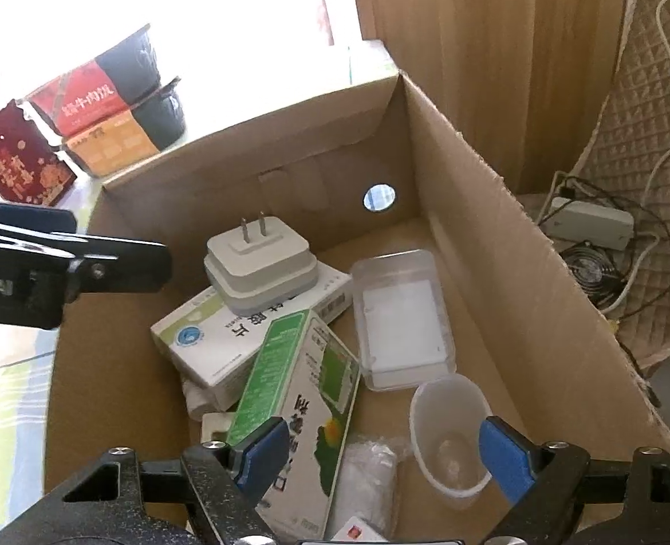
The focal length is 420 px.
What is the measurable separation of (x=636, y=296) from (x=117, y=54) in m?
0.813

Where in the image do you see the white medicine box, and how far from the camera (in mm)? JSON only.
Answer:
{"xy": [208, 342], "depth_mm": 248}

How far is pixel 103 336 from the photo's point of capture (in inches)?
8.32

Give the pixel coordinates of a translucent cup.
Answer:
[450, 440]

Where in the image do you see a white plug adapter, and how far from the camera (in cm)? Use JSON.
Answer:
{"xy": [261, 267], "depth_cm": 25.6}

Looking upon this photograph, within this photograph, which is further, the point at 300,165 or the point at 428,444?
the point at 300,165

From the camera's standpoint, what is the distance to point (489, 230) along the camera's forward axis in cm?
19.0

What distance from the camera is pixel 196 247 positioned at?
311 millimetres

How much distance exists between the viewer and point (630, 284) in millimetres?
545

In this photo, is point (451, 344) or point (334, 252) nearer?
point (451, 344)

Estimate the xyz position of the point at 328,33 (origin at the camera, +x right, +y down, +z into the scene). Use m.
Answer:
(-0.040, -0.798, 1.272)

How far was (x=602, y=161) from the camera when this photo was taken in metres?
0.672

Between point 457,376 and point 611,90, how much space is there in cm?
70.3

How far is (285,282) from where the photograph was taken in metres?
0.265

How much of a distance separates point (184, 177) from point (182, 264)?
0.079 metres

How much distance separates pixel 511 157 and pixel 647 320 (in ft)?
1.437

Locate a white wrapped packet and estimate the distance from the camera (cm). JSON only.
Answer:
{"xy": [370, 474], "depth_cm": 20.7}

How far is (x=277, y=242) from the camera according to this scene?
0.907 ft

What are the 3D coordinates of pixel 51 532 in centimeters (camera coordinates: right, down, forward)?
(-4.9, 4.0, 5.0)

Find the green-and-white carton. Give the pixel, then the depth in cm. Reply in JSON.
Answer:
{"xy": [300, 393], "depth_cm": 20.7}

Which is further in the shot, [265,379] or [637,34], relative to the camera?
[637,34]

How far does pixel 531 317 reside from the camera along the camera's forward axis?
0.168 metres

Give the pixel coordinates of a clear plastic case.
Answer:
(404,319)
